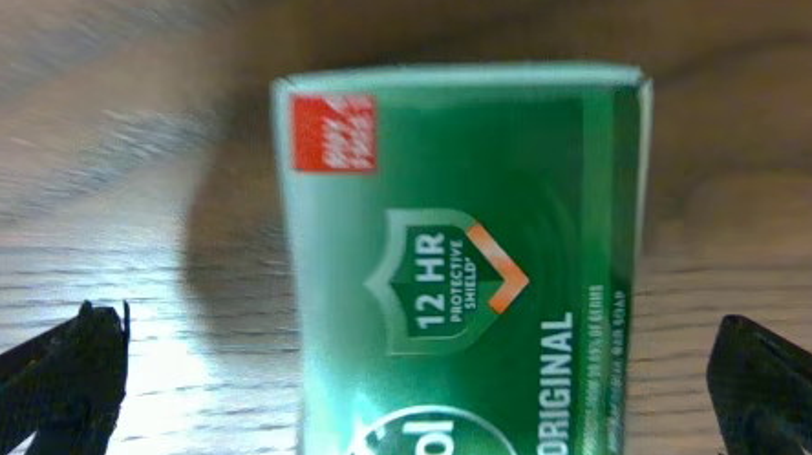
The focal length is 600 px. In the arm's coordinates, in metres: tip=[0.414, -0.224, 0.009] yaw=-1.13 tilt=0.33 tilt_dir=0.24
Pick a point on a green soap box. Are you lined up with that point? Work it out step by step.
Green soap box: pixel (463, 170)
Spot straight below the gripper: (413, 361)
Offset right in the picture ≈ 0.006 m
Offset up in the picture ≈ 0.032 m
Picture right, in the arm's axes = (cos(yaw), sin(yaw)) = (cos(-1.13), sin(-1.13)) = (0.427, -0.904)
Picture up, in the arm's axes = (-sin(yaw), cos(yaw)) = (0.904, 0.427)
Move = offset right × picture right + offset up × picture up = 0.006 × (0.427, -0.904) + 0.032 × (0.904, 0.427) = (0.031, 0.008) m
Goal = tip + move = (0.414, -0.224) + (0.031, 0.008) = (0.445, -0.216) m
Distance to move = √(0.031² + 0.008²) = 0.032 m
Lined up (within 0.02 m)? 0.032 ≥ 0.02, so no
